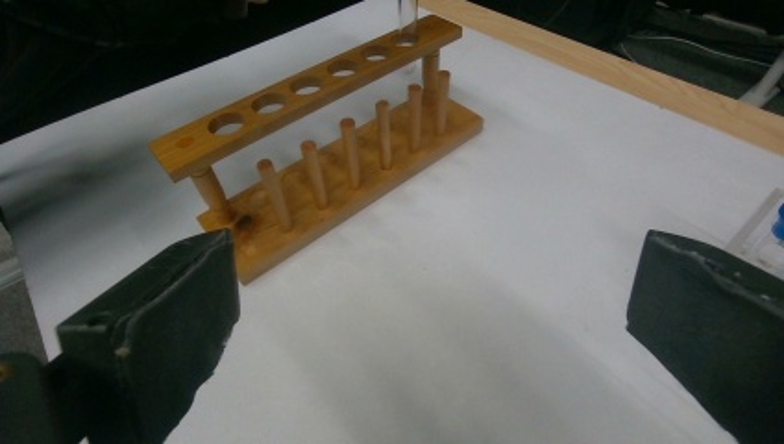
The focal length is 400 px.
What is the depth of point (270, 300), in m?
0.262
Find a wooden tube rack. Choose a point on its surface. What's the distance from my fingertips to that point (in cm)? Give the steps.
Where the fingertips would meet: at (423, 245), depth ≈ 11.2 cm
Wooden tube rack: at (306, 197), depth ≈ 30.2 cm
Forward = object depth - fingertip depth = 30.2 - 11.2 = 19.0 cm
Right of the fingertips ≈ -7.3 cm
Down from the fingertips ≈ -2.5 cm
Straight-line distance = sqrt(forward^2 + right^2 + down^2) = sqrt(19.0^2 + (-7.3)^2 + (-2.5)^2) = 20.5 cm
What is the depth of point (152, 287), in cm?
6.4
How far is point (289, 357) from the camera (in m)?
0.237
